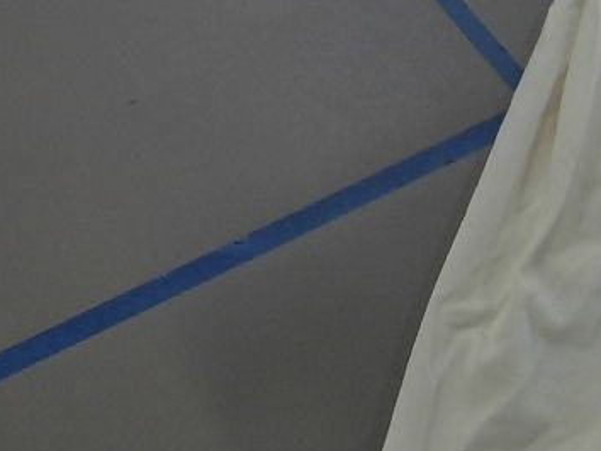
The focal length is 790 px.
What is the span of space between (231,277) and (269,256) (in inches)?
0.63

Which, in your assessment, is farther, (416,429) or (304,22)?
(304,22)

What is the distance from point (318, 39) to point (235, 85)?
0.138ft

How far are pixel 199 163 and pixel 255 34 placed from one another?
2.65 inches

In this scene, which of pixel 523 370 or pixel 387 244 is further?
pixel 387 244

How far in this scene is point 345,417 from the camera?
0.869ft

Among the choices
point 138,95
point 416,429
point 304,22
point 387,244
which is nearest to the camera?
point 416,429

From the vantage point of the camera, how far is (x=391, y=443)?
259 mm

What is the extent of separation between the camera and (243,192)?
30.3 centimetres

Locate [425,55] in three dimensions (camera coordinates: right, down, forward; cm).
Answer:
(5.1, -7.0, 34.1)

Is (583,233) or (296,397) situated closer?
(296,397)

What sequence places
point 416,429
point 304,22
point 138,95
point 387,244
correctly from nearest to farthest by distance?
point 416,429 → point 387,244 → point 138,95 → point 304,22

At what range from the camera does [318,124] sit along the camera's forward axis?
0.320m

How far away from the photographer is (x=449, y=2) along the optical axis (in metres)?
0.355

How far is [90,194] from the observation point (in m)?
0.298

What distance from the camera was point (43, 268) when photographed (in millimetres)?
281

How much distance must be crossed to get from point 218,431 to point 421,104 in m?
0.156

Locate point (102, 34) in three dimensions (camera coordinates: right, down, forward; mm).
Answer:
(-84, -81, 334)

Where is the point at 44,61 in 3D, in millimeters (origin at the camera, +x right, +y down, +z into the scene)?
(-106, -68, 325)

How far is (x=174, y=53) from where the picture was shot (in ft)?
1.090

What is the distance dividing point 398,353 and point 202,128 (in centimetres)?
11.7

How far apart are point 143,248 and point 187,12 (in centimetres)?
11.3

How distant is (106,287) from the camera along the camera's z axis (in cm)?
28.0
